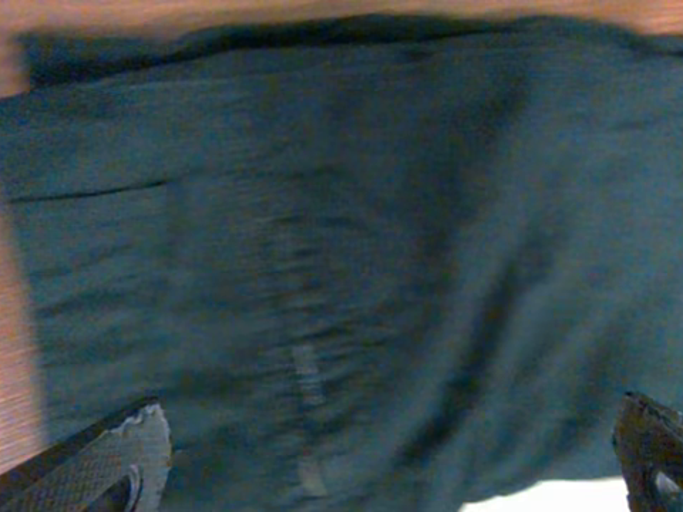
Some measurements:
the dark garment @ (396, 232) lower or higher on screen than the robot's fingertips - higher
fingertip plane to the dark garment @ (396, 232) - 17 cm
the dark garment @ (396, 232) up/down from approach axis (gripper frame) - down by 3 cm
